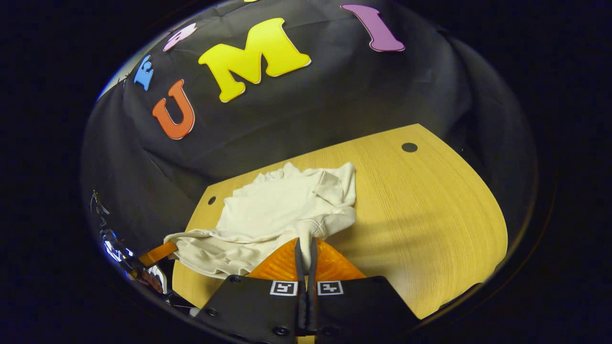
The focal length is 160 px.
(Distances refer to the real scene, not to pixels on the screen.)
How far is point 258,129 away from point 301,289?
58.1cm

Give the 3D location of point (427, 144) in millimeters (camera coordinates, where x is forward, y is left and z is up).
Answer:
(392, -407, 121)

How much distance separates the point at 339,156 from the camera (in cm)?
52.2

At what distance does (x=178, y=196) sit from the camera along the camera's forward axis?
0.697 m

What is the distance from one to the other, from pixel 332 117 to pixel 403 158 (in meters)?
0.288

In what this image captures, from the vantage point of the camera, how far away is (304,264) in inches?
3.76

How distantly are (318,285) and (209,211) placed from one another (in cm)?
66.9

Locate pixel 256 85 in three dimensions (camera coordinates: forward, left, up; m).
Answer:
(0.411, 0.171, 0.346)

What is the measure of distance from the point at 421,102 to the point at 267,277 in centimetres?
70.4

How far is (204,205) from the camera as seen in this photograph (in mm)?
616

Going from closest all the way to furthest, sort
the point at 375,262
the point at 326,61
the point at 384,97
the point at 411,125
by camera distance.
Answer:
1. the point at 375,262
2. the point at 326,61
3. the point at 384,97
4. the point at 411,125

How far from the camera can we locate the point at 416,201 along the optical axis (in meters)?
0.282

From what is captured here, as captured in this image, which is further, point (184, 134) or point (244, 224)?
point (184, 134)

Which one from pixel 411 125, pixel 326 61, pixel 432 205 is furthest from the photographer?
pixel 411 125

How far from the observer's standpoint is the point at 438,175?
0.295 meters

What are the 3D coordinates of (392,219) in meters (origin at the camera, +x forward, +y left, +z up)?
(0.279, -0.183, -0.106)

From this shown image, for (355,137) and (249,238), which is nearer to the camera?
(249,238)

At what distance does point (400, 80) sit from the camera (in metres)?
0.367

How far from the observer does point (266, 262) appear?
89mm

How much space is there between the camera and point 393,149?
0.440 metres

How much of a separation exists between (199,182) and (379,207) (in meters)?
0.937

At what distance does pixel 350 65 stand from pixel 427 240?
1.878 feet

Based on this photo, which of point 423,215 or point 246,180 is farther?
point 246,180
